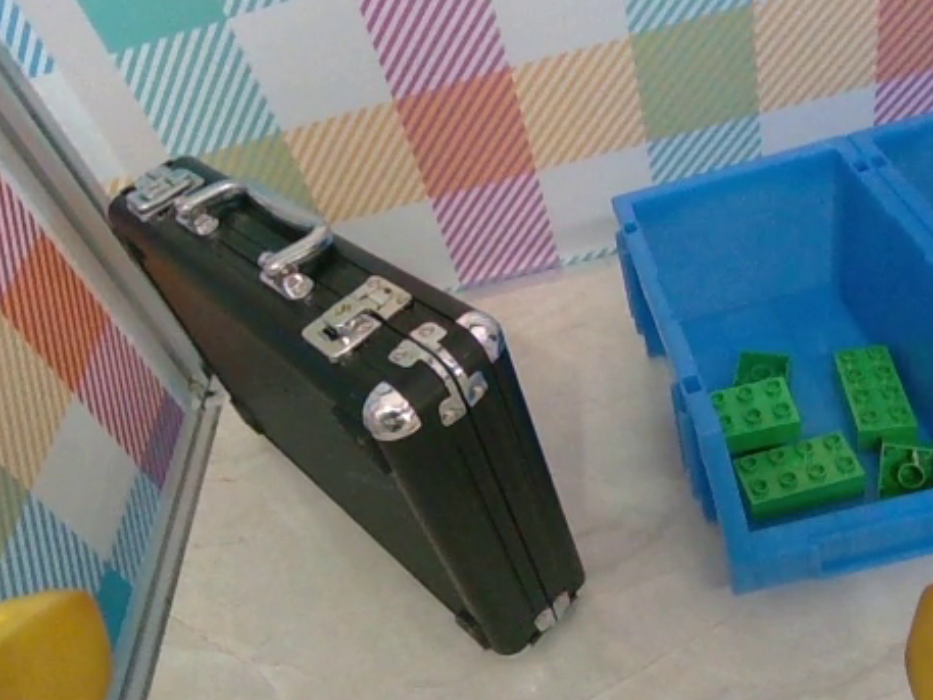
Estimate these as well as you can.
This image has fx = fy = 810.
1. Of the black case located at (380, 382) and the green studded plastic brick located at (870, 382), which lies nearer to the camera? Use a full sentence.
Between the green studded plastic brick located at (870, 382) and the black case located at (380, 382), the nearer to the camera turns out to be the black case.
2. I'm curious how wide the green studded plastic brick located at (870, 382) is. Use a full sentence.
The green studded plastic brick located at (870, 382) is roughly 3.2 cm across.
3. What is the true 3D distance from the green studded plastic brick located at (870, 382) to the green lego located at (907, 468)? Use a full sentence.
From the green studded plastic brick located at (870, 382) to the green lego located at (907, 468) it is 5.9 cm.
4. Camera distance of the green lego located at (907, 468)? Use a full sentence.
The green lego located at (907, 468) lies at roughly 43.3 cm from the camera.
